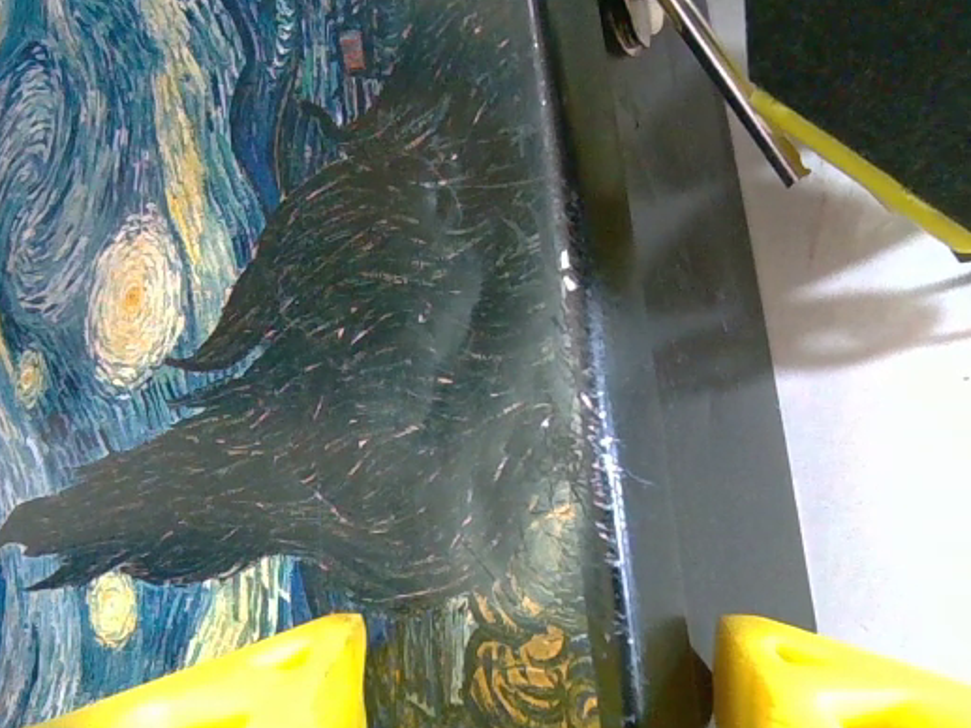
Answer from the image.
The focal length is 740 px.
What move in the plane at right angles to the fingers makes the tool tip face the painted box at <215, 308> head-on? Reply in plain English.
Answer:
Roughly 5.2 cm left and 3.2 cm up.
Estimate the distance from the camera to the painted box at <215, 308>. Reply in plain English.
Answer:
Depth: 11.6 cm.
